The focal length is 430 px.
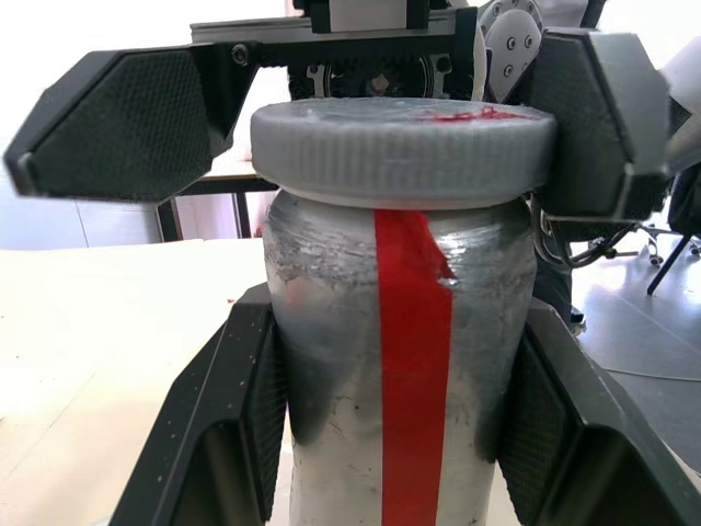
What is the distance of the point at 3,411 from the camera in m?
0.304

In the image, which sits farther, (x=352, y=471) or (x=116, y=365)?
(x=116, y=365)

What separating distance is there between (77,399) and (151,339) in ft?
0.294

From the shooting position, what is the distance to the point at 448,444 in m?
0.070

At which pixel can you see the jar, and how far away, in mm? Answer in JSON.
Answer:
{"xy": [394, 384], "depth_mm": 64}

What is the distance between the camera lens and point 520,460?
7.1 cm

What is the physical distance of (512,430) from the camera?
74mm

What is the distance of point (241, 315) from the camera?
0.252 ft

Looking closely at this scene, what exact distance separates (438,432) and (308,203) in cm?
4.1

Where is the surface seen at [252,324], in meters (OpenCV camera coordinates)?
(-0.017, 0.010, 0.074)

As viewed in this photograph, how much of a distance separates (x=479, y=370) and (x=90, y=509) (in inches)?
10.28

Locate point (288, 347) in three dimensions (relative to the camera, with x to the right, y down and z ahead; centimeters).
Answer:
(-1.0, 1.4, 7.3)

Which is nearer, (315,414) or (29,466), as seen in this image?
(315,414)

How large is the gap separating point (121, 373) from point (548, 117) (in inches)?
15.04

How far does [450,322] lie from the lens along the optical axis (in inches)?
2.39

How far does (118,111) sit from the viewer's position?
6.5 centimetres

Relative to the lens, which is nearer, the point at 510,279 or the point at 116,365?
the point at 510,279

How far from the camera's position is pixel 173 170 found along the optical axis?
0.080 metres
